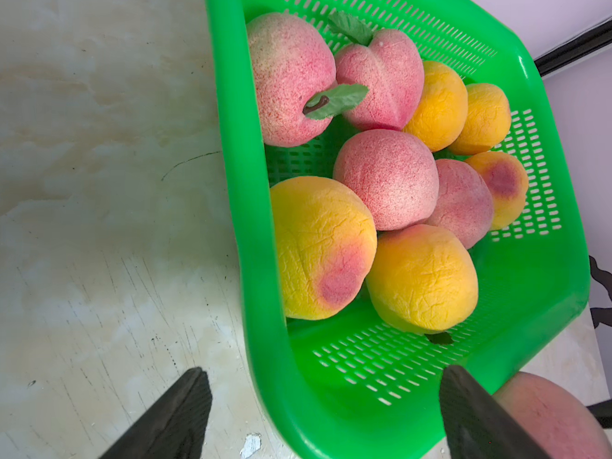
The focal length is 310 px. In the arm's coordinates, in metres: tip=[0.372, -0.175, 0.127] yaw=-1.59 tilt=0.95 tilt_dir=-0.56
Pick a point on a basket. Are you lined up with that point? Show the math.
Basket: at (347, 378)
Going straight down, the gripper lands at: (296, 379)
Error right in the picture ≈ 0.053 m
Error up in the picture ≈ -0.009 m
Picture right, in the arm's axes = (cos(yaw), sin(yaw)) = (cos(-1.59), sin(-1.59)) = (-0.019, -1.000)
Picture up, in the arm's axes = (-sin(yaw), cos(yaw)) = (1.000, -0.019)
Move = error right × picture right + error up × picture up = 0.053 × (-0.019, -1.000) + (-0.009) × (1.000, -0.019) = (-0.010, -0.053) m
New position = tip + move = (0.372, -0.175) + (-0.010, -0.053) = (0.362, -0.228) m
Distance to move = √((-0.010)² + (-0.053)²) = 0.054 m
Lined up (within 0.02 m)? 0.054 ≥ 0.02, so no
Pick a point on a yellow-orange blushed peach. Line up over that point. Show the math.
Yellow-orange blushed peach: at (325, 231)
Going straight down, the gripper lands at: (296, 379)
Error right in the picture ≈ 0.024 m
Error up in the picture ≈ 0.055 m
Picture right, in the arm's axes = (cos(yaw), sin(yaw)) = (cos(-1.59), sin(-1.59)) = (-0.019, -1.000)
Picture up, in the arm's axes = (-sin(yaw), cos(yaw)) = (1.000, -0.019)
Move = error right × picture right + error up × picture up = 0.024 × (-0.019, -1.000) + 0.055 × (1.000, -0.019) = (0.055, -0.025) m
New position = tip + move = (0.372, -0.175) + (0.055, -0.025) = (0.427, -0.200) m
Distance to move = √(0.055² + (-0.025)²) = 0.060 m
Lined up before the move (within 0.02 m)? 0.060 ≥ 0.02, so no
